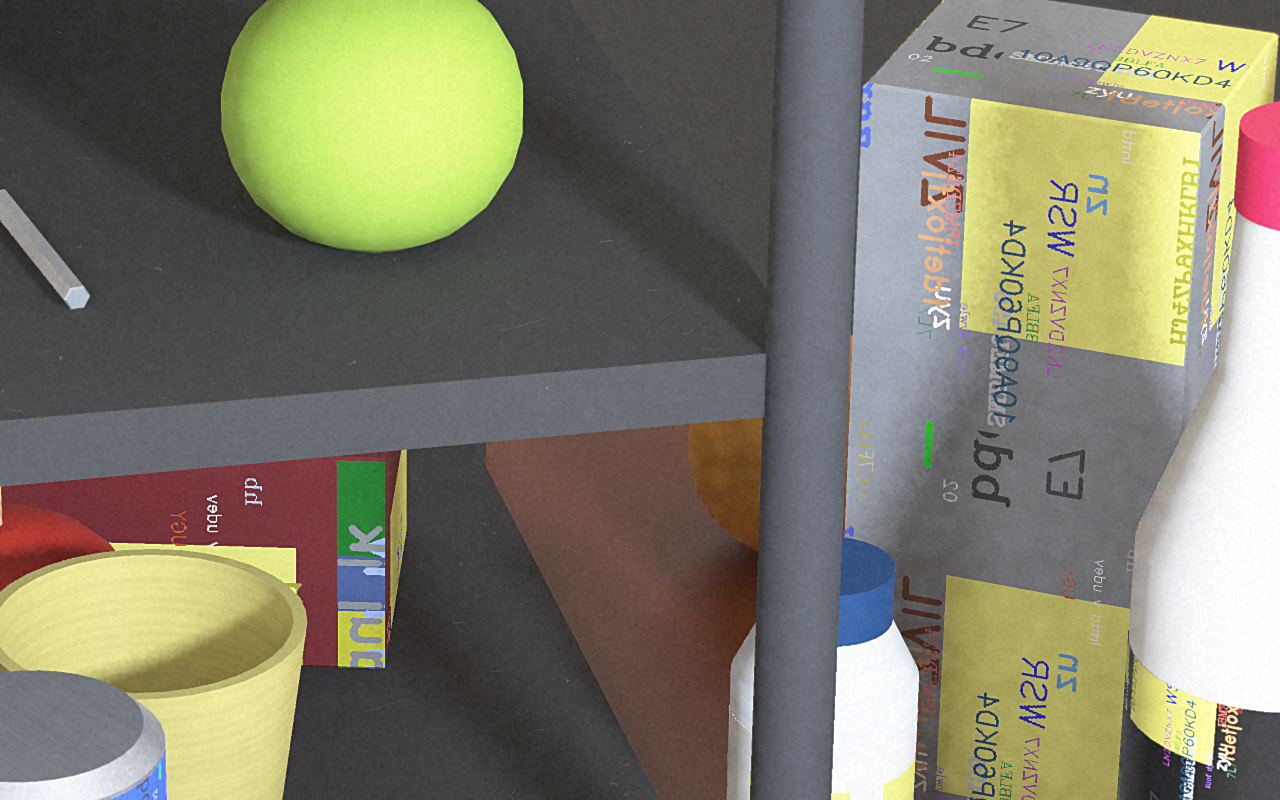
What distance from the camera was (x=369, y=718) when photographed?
122.3 cm

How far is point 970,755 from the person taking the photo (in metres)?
1.199

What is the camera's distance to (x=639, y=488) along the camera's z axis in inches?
54.09

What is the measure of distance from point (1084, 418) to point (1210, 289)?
4.1cm

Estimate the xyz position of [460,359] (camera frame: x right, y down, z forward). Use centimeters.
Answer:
(-3.6, -0.8, 101.9)

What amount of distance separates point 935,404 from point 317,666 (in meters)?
0.181

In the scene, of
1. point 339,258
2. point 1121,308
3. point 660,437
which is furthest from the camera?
point 660,437

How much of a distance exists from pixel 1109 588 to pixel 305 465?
20.0cm

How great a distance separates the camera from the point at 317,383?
1.007 meters

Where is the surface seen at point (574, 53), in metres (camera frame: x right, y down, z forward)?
(-0.015, -0.081, 1.176)

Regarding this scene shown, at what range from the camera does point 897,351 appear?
45.80 inches

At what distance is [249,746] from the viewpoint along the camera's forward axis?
1.082 m

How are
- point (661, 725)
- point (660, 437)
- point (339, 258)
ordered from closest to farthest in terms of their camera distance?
point (339, 258) → point (661, 725) → point (660, 437)

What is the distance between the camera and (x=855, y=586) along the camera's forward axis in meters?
1.130

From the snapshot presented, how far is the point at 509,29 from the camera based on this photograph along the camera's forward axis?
118.9 cm

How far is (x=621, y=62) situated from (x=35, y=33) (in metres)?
3.029

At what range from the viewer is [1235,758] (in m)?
1.029

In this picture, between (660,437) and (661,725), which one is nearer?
(661,725)

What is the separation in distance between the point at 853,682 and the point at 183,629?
0.495ft

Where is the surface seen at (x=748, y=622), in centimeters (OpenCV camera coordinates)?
(2.8, 5.8, 130.3)

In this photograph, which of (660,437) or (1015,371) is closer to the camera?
(1015,371)

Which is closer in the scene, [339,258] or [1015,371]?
[339,258]

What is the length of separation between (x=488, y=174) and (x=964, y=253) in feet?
0.474
